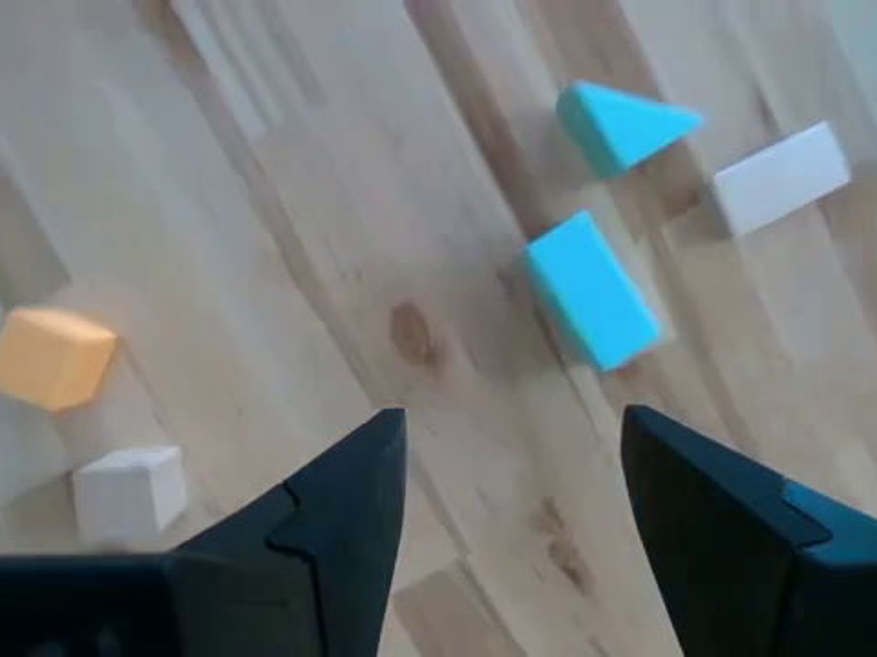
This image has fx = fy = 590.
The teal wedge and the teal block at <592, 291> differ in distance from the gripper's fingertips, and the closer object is the teal block.
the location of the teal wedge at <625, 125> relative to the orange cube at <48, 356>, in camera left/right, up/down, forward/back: 0.225 m right, 0.094 m up and 0.014 m forward
